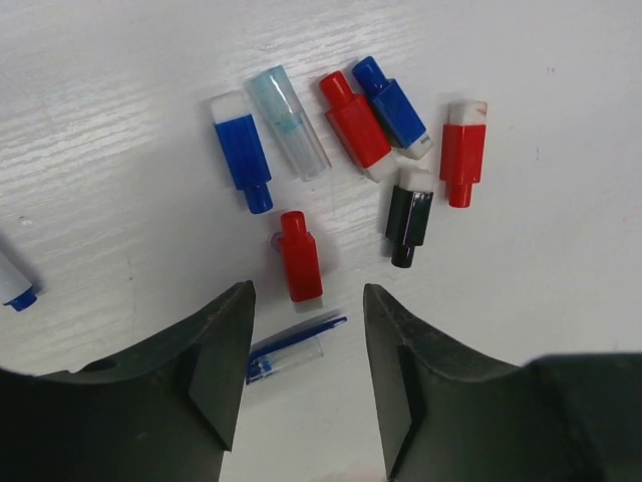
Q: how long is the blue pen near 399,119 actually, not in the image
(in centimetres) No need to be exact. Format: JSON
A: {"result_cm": 4}
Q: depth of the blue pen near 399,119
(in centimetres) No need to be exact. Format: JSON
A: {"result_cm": 14}
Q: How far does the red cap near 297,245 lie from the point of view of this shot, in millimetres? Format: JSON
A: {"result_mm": 145}
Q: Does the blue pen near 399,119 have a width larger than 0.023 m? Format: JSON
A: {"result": false}
